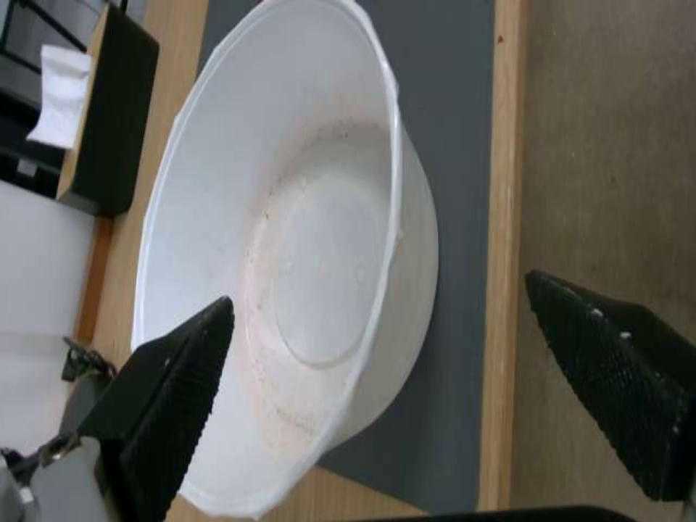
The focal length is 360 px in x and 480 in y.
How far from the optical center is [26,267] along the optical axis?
0.531 meters

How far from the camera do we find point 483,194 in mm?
236

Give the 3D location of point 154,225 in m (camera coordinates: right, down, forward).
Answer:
(-0.153, -0.021, 0.278)

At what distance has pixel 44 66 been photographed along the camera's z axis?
53.9 centimetres

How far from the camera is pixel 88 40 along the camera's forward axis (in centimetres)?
55.5

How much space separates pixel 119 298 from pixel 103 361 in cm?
7.0

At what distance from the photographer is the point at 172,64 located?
54.4 cm

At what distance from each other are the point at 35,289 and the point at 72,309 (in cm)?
5.6

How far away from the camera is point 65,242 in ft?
1.853

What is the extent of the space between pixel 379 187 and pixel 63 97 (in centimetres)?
55.5

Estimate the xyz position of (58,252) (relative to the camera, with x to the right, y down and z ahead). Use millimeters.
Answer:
(-462, -10, 558)

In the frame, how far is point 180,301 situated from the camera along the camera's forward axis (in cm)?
28.6

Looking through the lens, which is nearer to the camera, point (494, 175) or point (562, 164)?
point (494, 175)

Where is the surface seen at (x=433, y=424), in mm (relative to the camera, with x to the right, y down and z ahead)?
(57, 81, 233)

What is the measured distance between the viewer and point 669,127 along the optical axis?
31.67 inches

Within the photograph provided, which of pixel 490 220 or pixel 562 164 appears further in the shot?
pixel 562 164

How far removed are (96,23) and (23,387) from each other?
1.462ft

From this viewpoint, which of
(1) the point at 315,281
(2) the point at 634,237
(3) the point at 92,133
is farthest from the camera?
(2) the point at 634,237

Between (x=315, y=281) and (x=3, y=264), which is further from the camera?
(x=3, y=264)

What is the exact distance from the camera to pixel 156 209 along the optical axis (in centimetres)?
28.1

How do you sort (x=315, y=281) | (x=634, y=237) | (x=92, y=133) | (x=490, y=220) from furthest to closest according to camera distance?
(x=634, y=237)
(x=92, y=133)
(x=315, y=281)
(x=490, y=220)

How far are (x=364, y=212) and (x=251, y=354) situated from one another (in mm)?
137

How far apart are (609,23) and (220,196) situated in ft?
3.362
